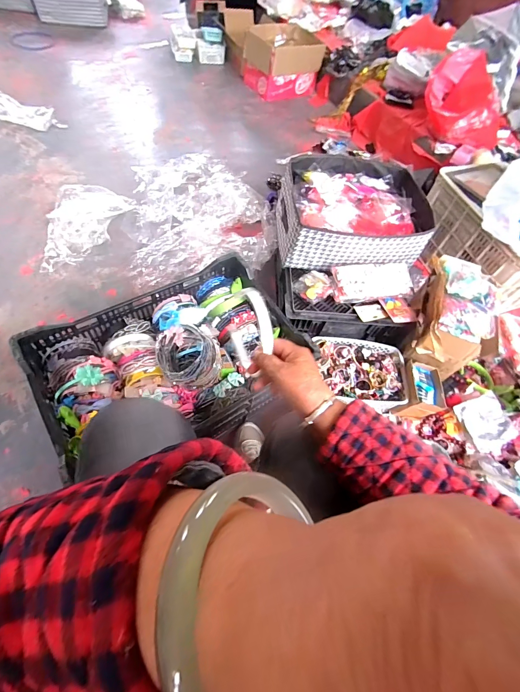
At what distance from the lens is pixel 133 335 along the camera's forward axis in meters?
0.83

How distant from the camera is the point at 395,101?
1.80 metres

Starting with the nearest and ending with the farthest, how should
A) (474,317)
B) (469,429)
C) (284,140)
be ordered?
(474,317), (469,429), (284,140)

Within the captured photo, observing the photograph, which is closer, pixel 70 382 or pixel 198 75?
pixel 70 382

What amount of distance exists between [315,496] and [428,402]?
633 millimetres

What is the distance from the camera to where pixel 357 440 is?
13.51 inches

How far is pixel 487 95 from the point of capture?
1.44 m

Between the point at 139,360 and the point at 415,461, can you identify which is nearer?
the point at 415,461

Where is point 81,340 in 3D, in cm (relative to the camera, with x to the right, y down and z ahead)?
(-45.5, -1.3, 81.5)

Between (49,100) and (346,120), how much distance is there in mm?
1712

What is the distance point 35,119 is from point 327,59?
1.75 metres

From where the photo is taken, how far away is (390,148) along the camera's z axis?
5.875 ft

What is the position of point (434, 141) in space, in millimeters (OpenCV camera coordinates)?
(855, -1003, 1574)

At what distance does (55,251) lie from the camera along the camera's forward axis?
1.14m

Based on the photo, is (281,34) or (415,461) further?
(281,34)

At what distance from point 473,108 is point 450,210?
0.64 meters

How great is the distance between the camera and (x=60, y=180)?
135.7 cm

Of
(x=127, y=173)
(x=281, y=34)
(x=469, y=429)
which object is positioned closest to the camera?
(x=469, y=429)

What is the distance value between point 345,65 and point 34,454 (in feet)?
8.36

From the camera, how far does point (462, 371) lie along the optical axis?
1063mm

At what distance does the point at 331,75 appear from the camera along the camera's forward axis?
2.03 meters

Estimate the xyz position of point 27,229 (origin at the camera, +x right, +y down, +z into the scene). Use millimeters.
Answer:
(-864, -432, 1191)

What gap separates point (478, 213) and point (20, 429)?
5.100 feet
